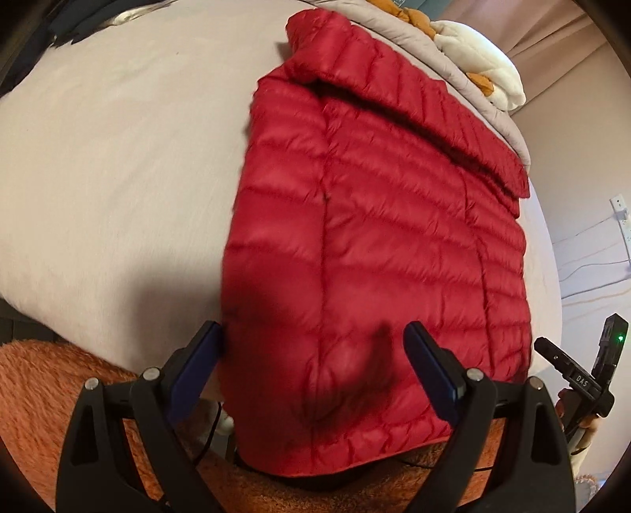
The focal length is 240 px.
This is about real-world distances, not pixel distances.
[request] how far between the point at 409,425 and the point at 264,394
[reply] 10.8 cm
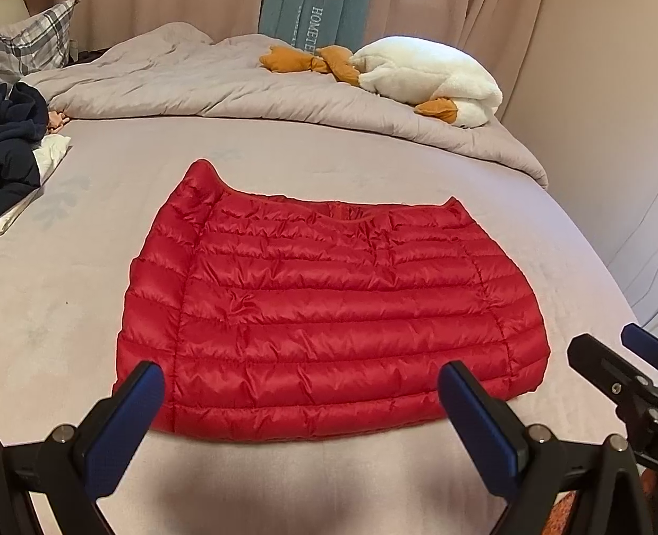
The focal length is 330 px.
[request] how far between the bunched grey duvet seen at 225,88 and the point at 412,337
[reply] 71.9 cm
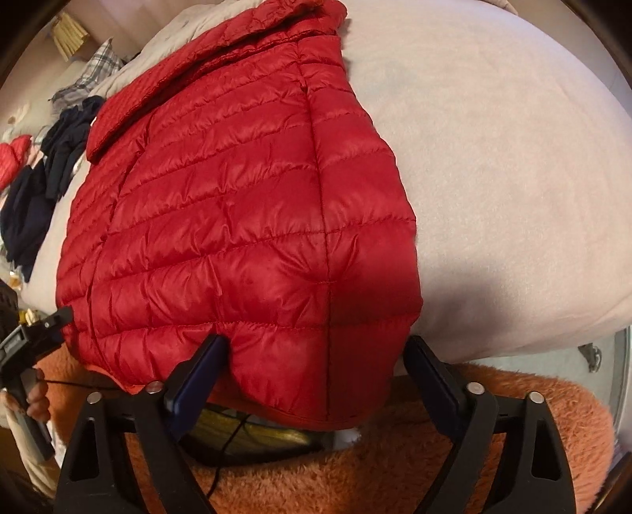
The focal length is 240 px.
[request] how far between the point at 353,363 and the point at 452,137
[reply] 12.3 cm
